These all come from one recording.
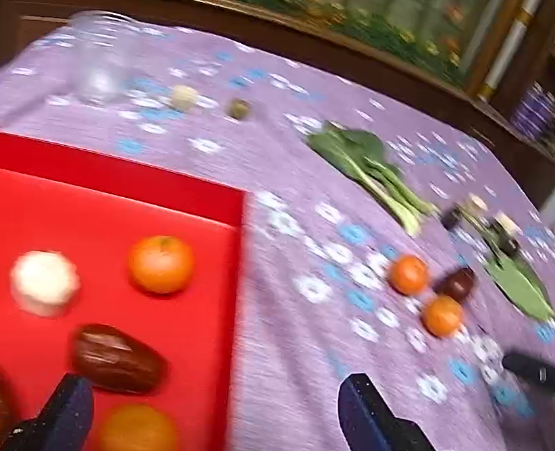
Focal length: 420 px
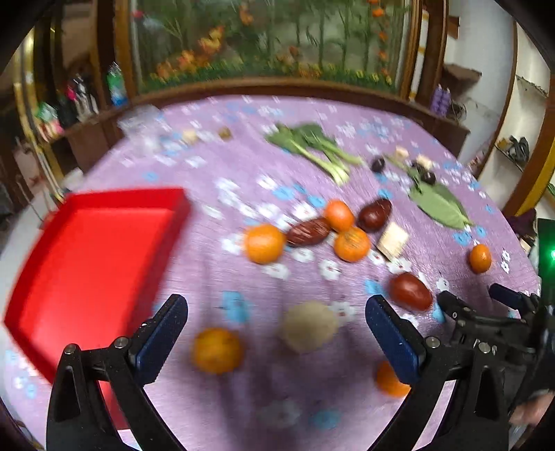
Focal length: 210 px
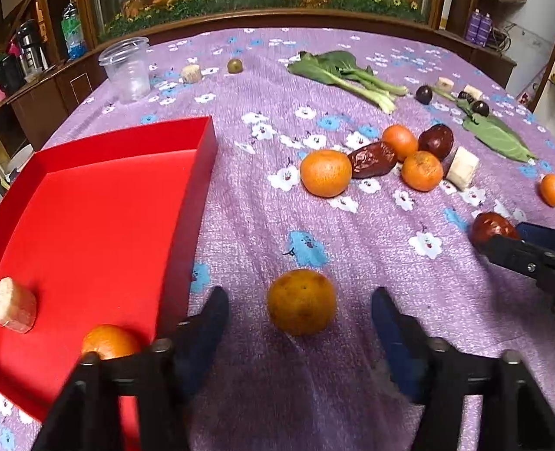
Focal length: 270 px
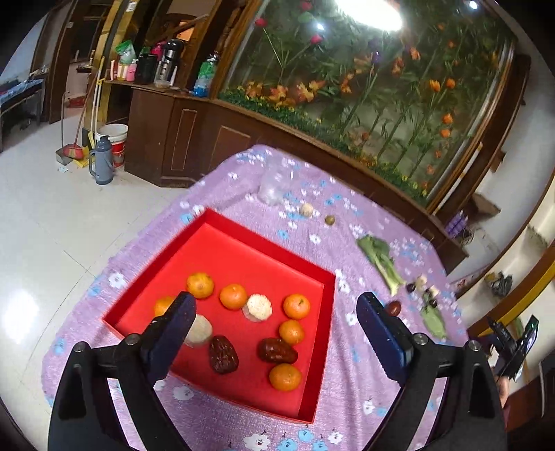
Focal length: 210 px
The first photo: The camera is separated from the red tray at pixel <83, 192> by 278 mm.
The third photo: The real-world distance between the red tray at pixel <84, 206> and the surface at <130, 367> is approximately 185 mm.
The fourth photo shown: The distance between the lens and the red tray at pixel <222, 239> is 331 mm.
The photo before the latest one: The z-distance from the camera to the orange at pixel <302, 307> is 113 mm.
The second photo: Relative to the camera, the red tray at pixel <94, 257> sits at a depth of 175 mm.
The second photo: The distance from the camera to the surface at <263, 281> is 172 mm.
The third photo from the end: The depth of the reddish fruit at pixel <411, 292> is 140 mm.
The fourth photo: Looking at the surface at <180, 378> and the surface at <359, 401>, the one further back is the surface at <359, 401>.
